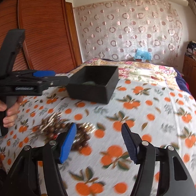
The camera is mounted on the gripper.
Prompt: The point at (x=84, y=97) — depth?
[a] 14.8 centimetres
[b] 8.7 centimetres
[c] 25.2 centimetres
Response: c

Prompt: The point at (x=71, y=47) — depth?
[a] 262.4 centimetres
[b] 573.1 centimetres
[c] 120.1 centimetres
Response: c

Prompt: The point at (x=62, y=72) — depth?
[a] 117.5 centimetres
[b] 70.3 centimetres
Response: a

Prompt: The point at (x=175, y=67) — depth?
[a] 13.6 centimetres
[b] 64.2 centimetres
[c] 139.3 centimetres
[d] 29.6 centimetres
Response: c

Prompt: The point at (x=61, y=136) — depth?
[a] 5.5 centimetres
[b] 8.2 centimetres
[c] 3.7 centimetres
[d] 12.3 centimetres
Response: b

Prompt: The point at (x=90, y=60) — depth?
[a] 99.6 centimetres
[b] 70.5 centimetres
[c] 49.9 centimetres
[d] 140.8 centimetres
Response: d

